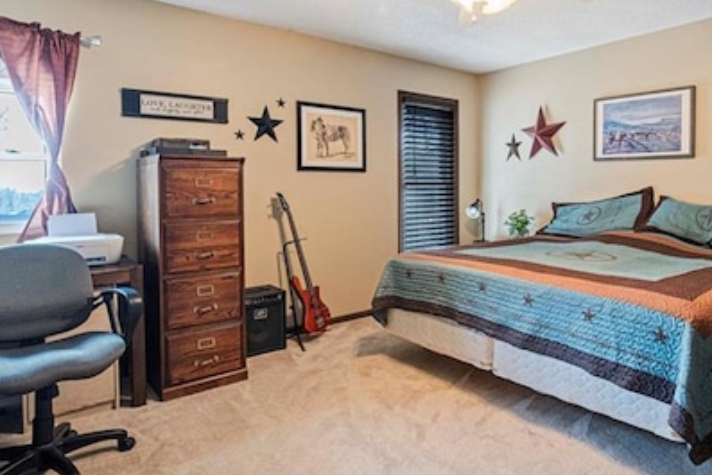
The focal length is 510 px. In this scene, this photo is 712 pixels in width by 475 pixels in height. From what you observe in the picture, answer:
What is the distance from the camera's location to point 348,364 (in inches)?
134

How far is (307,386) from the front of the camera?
10.1ft

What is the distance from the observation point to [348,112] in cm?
430

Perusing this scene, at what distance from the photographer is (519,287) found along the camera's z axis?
262cm

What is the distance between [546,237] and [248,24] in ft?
9.38

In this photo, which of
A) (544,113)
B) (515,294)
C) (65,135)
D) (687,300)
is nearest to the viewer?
(687,300)

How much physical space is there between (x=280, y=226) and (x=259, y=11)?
5.23 ft

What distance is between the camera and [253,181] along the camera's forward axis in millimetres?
3924

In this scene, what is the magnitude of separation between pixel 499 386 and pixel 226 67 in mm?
2824

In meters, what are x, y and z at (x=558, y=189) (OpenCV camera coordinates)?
(1.90, -0.45, 4.52)

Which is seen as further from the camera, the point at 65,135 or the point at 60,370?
the point at 65,135

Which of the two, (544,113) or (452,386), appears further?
(544,113)

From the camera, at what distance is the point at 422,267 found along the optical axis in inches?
128

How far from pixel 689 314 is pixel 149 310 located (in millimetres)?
2794

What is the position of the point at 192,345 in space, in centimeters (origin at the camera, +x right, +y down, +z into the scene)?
(-89, 59, 310)

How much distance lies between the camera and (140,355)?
9.64 ft

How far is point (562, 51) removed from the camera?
4.26 meters

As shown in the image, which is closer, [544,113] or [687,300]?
[687,300]

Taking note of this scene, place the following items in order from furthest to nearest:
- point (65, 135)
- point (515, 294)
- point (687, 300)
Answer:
point (65, 135) → point (515, 294) → point (687, 300)

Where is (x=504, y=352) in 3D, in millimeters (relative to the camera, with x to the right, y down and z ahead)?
(802, 601, 2688)

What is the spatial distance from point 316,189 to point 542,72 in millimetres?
2427

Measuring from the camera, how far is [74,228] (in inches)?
120

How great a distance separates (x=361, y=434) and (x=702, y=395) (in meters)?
1.45
